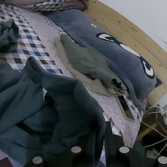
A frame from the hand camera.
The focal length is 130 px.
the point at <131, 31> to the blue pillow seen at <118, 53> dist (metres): 0.408
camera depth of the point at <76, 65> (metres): 0.441
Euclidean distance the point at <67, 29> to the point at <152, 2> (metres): 0.785
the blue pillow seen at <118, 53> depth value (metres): 0.669
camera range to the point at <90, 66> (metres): 0.423
